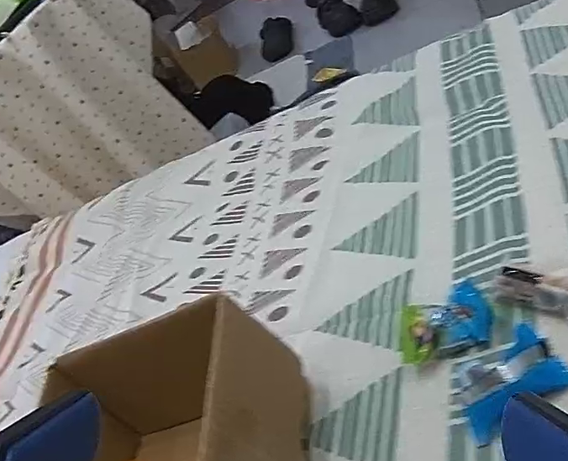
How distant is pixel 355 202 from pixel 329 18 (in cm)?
153.7

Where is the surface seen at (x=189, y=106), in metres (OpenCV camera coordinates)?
(-0.256, -0.337, 1.665)

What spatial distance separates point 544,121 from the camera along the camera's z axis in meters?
0.435

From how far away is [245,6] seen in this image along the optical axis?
8.732 ft

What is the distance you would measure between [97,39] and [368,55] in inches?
37.41

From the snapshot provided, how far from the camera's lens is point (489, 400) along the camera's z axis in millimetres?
288

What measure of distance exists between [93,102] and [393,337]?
725 millimetres

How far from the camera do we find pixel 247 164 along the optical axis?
2.197 ft

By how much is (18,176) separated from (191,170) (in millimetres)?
382

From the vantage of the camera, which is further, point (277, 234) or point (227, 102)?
point (227, 102)

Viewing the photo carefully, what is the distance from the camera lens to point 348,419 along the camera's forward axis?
14.01 inches

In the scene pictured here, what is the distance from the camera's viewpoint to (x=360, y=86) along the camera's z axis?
63.5 cm

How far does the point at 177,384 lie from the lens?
0.395 m

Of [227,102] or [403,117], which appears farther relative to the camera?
[227,102]

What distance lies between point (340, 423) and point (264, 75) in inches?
69.94

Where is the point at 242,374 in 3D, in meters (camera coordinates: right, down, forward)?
(-0.021, 0.073, 0.313)

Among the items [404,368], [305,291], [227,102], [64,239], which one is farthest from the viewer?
[227,102]

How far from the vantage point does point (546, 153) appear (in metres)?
0.412

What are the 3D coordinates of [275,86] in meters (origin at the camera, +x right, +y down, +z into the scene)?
(-0.028, -0.442, 1.899)

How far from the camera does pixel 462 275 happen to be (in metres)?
0.388

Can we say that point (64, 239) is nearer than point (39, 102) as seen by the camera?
Yes

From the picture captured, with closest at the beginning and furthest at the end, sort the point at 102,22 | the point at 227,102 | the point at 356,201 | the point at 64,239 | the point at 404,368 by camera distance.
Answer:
the point at 404,368 → the point at 356,201 → the point at 64,239 → the point at 102,22 → the point at 227,102
